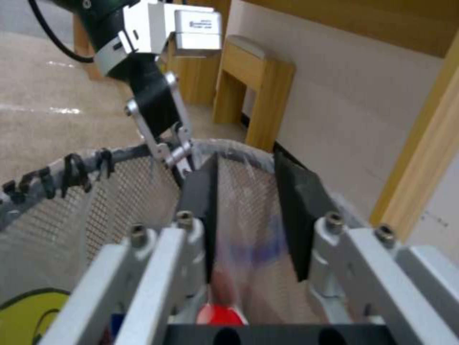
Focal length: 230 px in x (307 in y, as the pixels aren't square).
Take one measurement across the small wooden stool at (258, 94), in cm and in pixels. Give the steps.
Physical size ≈ 40.5 cm
Edge pixels: (218, 84), (286, 102)
Apparent size = sqrt((286 - 218)^2 + (102 - 84)^2) = 70 px
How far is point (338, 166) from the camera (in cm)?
102.7
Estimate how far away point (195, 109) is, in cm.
156.7
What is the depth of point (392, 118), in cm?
85.3
